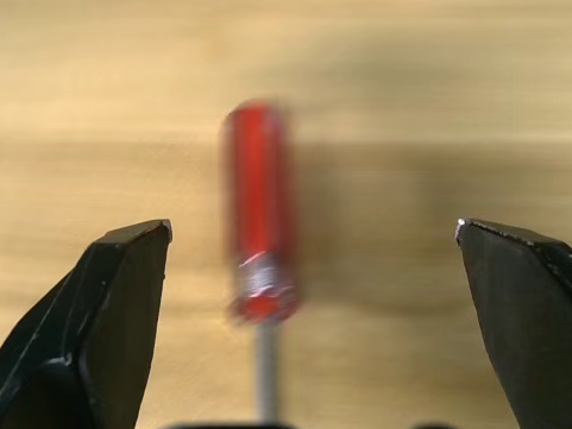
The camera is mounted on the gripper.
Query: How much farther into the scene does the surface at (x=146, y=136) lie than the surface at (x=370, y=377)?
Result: Compared with the surface at (x=370, y=377), the surface at (x=146, y=136) is farther from the lens by 4cm.
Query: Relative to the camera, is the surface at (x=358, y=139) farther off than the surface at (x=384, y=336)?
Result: yes
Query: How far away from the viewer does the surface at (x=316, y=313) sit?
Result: The camera is separated from the surface at (x=316, y=313) by 17cm.
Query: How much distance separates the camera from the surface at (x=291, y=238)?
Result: Seen from the camera, the surface at (x=291, y=238) lies at a depth of 18cm.
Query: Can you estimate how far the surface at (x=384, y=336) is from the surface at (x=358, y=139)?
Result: distance from the surface at (x=358, y=139) to the surface at (x=384, y=336) is roughly 8cm
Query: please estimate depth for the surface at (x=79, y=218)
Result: The estimated depth of the surface at (x=79, y=218) from the camera is 19cm.
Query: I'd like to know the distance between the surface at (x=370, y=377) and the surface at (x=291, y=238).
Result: The surface at (x=370, y=377) and the surface at (x=291, y=238) sit about 6cm from each other.
